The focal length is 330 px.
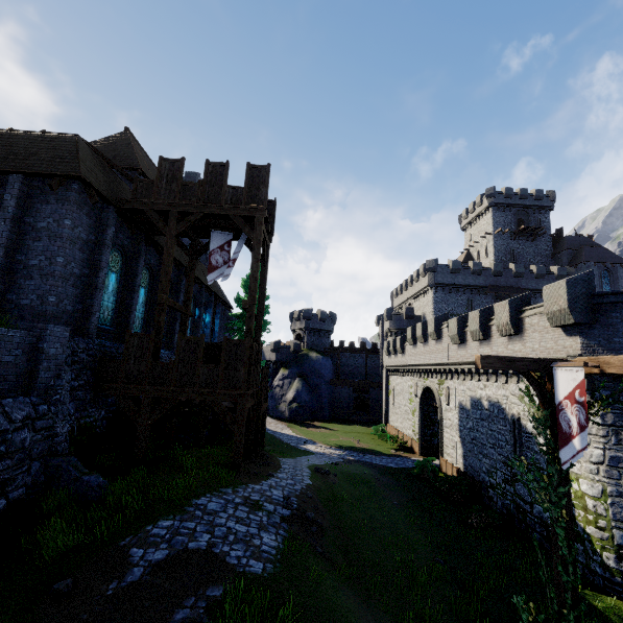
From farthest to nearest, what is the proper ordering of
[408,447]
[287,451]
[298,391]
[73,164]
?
[298,391] → [408,447] → [287,451] → [73,164]

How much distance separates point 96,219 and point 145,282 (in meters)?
5.35

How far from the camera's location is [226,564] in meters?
7.60

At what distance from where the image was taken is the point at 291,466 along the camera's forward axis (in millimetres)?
16958

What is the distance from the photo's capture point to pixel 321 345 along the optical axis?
5836 centimetres

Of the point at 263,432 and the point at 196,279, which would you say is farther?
the point at 196,279

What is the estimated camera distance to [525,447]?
673 inches

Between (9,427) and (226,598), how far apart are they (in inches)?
288

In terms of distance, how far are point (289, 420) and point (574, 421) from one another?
141 feet

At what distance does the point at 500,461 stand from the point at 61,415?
2129 cm

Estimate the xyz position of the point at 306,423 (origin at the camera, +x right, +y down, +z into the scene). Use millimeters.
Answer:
(-685, 15223, 45698)

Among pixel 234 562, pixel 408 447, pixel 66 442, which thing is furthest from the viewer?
pixel 408 447

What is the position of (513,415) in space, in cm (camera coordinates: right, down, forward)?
(1084, 558, 1797)

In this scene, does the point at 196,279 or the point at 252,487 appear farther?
the point at 196,279

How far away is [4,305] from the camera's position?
12.1 meters

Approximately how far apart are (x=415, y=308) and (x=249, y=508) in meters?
48.4

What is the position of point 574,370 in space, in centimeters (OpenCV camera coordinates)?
(534, 121, 682)

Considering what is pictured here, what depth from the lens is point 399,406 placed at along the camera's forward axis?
39.4 m

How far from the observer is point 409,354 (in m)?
35.0

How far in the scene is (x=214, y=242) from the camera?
17036 millimetres

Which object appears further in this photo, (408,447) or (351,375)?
(351,375)

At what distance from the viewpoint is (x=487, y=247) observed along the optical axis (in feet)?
185

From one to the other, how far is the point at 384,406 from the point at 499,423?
25703mm
